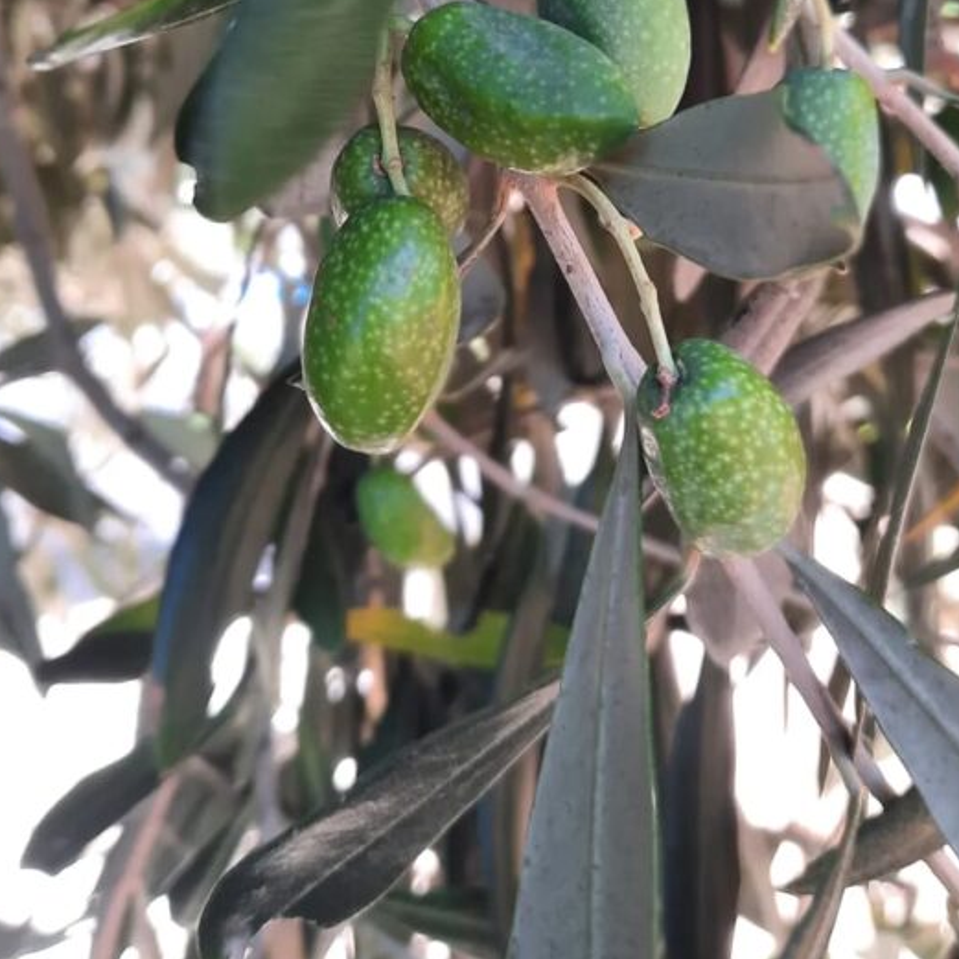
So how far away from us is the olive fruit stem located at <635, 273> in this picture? 15.1 cm
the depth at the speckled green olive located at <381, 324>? 15.3 cm
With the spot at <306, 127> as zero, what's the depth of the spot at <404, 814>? 7.3 cm
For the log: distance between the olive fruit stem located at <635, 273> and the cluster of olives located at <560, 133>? 1.5 cm
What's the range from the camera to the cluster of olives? 14.4 cm
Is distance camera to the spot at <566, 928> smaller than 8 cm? No
